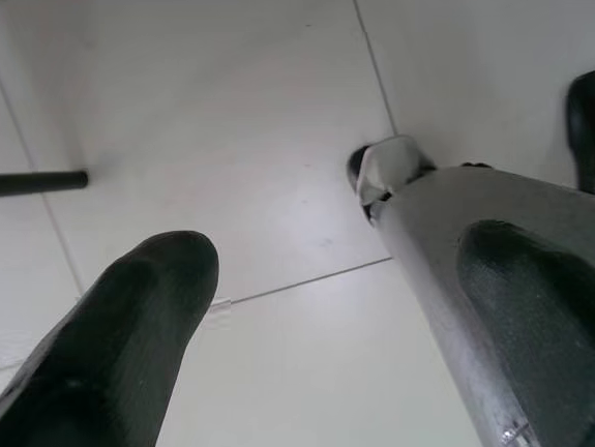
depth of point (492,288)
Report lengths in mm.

Estimated at 88 millimetres.

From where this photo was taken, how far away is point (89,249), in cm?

Roughly 67.1 centimetres from the viewpoint.

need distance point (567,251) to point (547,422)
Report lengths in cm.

Looks like 3.0 centimetres.

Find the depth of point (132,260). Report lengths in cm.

It's roughly 7.7 centimetres from the lens.

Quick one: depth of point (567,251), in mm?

Somewhere near 76 millimetres.

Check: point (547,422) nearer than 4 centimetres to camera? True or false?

false

